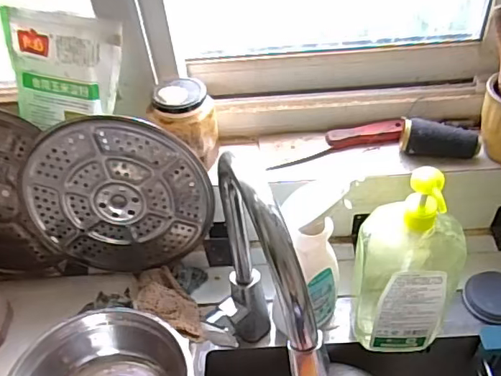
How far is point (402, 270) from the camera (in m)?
0.59
